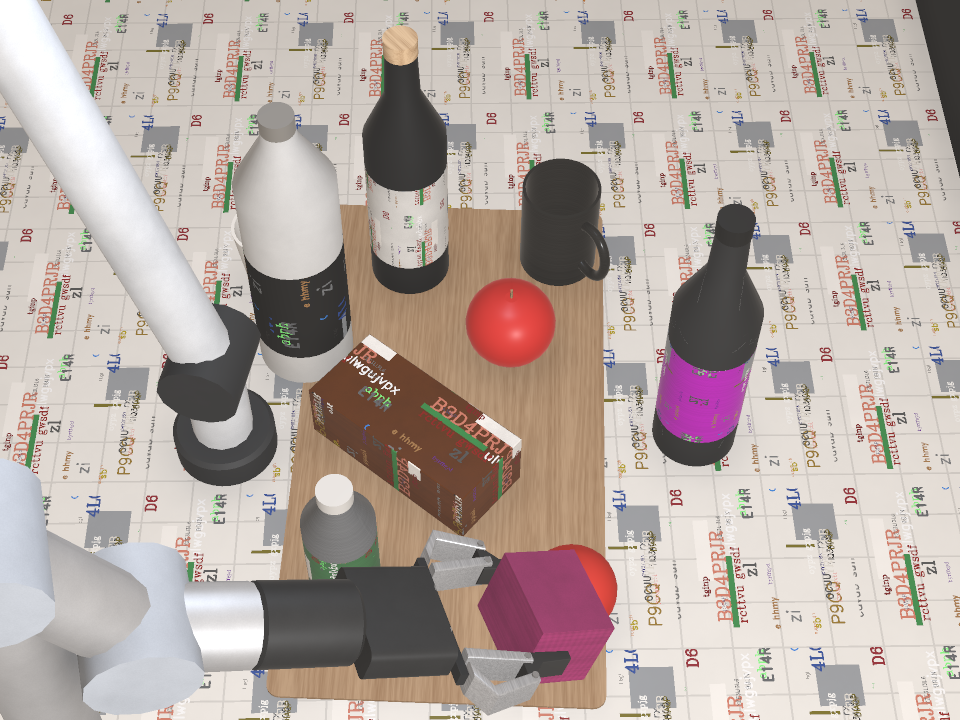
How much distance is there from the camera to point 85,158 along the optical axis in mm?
1166

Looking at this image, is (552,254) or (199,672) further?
(552,254)

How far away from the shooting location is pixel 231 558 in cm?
142.6

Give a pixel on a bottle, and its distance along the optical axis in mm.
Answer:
(338, 529), 1292 mm

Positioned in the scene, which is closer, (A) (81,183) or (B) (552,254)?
(A) (81,183)

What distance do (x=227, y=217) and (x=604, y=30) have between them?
48.0cm

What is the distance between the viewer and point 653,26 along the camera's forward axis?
1.819 metres

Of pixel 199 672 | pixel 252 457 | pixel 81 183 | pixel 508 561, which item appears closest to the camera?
pixel 199 672

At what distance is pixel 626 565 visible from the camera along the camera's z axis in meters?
1.424

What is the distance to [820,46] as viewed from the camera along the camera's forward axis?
5.912ft

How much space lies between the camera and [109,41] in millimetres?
1801

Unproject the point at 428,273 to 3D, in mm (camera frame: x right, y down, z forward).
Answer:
(-50, -83, 1576)

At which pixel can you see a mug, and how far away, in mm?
(562, 237), 1541 mm

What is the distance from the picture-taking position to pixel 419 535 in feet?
4.716

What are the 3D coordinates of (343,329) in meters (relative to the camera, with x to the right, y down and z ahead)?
(-0.126, -0.028, 1.503)

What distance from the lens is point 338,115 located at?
5.700 ft

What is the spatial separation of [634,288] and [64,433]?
22.06 inches

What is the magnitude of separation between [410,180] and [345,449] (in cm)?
25.0

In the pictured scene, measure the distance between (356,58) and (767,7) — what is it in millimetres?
466
